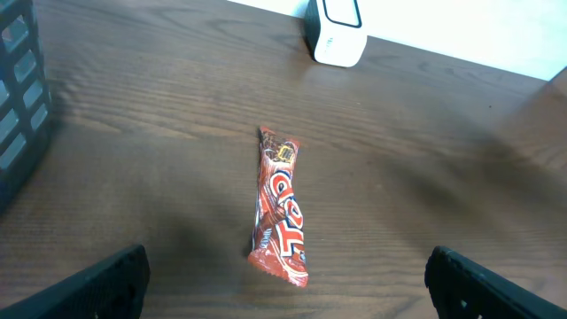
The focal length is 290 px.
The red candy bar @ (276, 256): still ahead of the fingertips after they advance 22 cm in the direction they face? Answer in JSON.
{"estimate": false}
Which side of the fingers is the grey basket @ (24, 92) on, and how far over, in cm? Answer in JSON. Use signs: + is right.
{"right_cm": -17.6}
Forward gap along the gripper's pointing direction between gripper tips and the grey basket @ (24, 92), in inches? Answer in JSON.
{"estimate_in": 4.8}
